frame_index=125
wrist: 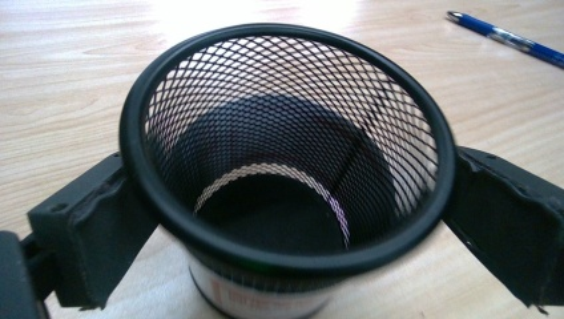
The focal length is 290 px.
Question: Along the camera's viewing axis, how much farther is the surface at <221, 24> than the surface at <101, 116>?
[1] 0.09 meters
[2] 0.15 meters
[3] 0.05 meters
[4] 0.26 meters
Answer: 1

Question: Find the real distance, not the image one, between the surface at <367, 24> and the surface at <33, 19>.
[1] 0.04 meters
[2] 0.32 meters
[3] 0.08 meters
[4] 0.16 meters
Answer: 2

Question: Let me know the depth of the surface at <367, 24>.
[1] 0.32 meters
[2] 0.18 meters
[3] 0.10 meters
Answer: 1

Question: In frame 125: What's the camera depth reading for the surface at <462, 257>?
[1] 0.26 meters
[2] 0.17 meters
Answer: 2

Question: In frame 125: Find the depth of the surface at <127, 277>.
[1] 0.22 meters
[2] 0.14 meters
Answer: 2

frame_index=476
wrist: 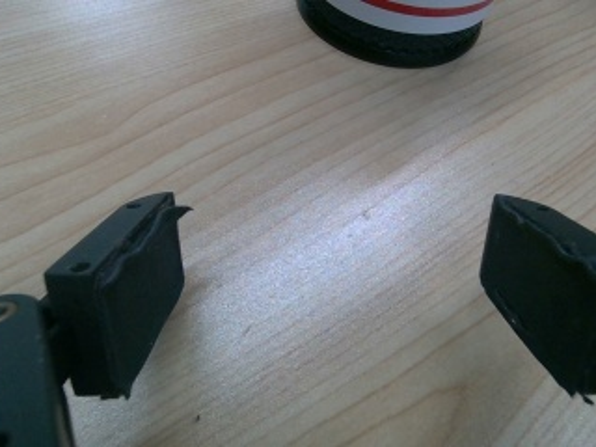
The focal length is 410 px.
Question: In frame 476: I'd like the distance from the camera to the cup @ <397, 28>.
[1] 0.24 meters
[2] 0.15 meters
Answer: 2

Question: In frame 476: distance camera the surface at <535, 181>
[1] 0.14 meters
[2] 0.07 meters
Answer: 1

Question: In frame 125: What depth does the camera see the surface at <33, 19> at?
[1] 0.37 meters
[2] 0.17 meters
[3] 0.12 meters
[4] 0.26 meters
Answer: 4

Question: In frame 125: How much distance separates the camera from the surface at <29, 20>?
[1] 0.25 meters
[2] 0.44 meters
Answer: 1

